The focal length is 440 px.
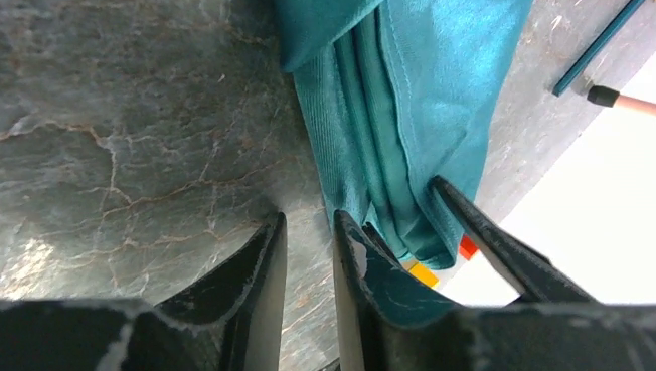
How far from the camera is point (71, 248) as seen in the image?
9.1cm

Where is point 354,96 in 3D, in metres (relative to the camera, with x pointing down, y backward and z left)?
(-0.024, -0.118, -0.007)

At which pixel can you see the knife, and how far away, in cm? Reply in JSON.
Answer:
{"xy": [624, 18], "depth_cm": 31.4}

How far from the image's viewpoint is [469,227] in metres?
0.177

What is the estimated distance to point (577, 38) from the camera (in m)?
0.277

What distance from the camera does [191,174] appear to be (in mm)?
103

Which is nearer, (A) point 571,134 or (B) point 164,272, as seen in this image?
(B) point 164,272

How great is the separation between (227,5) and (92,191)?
1.78 inches

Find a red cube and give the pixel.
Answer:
[468, 247]

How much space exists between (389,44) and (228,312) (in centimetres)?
7.2

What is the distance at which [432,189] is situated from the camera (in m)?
0.191

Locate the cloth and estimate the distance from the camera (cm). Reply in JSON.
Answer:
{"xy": [402, 72], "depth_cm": 11.7}

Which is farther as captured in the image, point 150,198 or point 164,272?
point 164,272

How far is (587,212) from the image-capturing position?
74.1cm

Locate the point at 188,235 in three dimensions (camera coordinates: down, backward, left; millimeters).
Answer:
(14, -120, 39)

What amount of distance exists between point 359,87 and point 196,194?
51 mm

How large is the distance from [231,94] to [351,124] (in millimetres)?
44

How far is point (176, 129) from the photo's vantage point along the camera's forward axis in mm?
89

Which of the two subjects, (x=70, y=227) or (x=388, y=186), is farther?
(x=388, y=186)

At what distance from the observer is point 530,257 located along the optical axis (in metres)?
0.169
